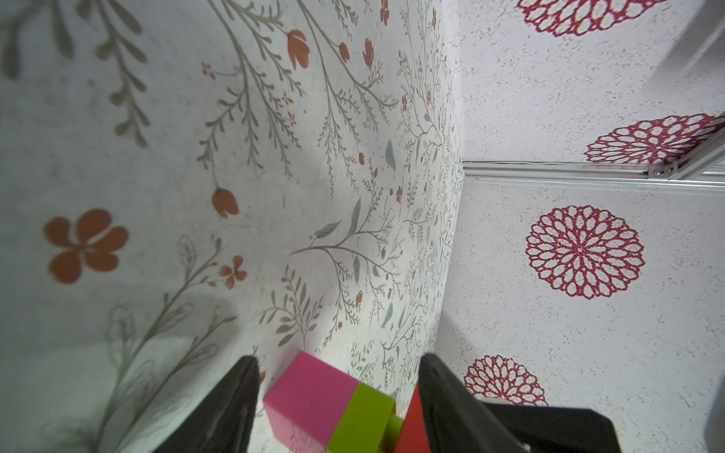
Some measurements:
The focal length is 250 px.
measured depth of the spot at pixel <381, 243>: 22.9 cm
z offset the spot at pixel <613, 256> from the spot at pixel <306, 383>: 44.9 cm
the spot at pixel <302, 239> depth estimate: 13.2 cm
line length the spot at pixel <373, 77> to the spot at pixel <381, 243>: 12.4 cm
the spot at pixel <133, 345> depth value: 7.1 cm
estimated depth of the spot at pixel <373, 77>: 17.6 cm
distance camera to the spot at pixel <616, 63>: 37.1 cm
